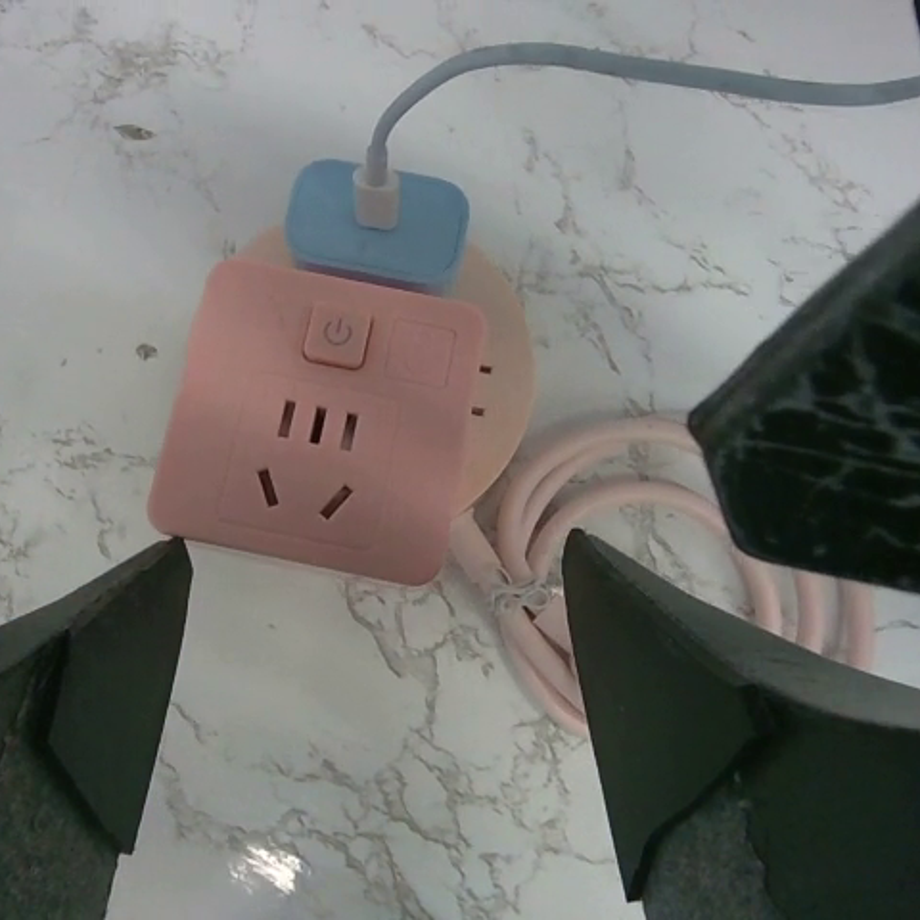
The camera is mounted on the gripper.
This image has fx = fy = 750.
Input: After applying np.flipud to the image, which would appear lower, the blue plug or the socket?
Output: The blue plug.
Input: Pulling the socket to centre it in the picture: is the leading edge its right or left side?
Output: Right.
